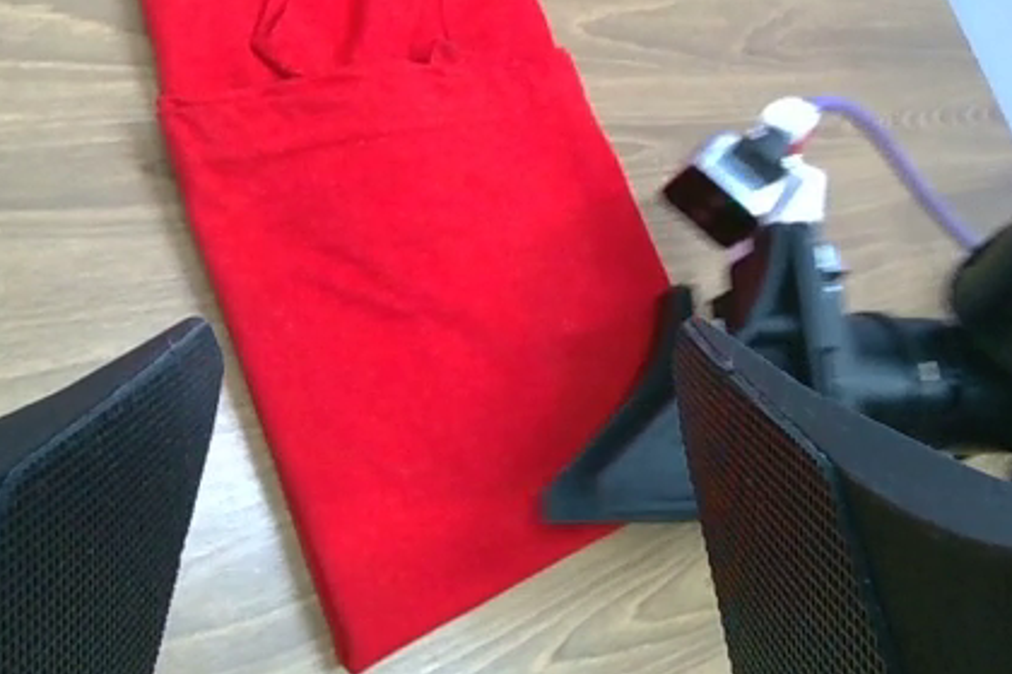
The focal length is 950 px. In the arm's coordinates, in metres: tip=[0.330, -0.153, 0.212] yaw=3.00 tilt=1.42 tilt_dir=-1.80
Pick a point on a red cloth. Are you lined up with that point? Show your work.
Red cloth: pixel (434, 265)
Where the gripper would land if it went straight down: (136, 544)
Gap right in the image ≈ 0.097 m
Gap up in the image ≈ 0.120 m
Image right, in the arm's axes = (cos(yaw), sin(yaw)) = (cos(3.00), sin(3.00)) = (-0.990, 0.141)
Image up, in the arm's axes = (-sin(yaw), cos(yaw)) = (-0.141, -0.990)
Move = gap right * image right + gap up * image up = 0.097 * (-0.990, 0.141) + 0.120 * (-0.141, -0.990) = (-0.113, -0.105) m
New position = tip + move = (0.330, -0.153) + (-0.113, -0.105) = (0.217, -0.258) m
Distance to move = sqrt((-0.113)^2 + (-0.105)^2) = 0.154 m
Lined up (within 0.02 m)? 0.154 >= 0.02, so no
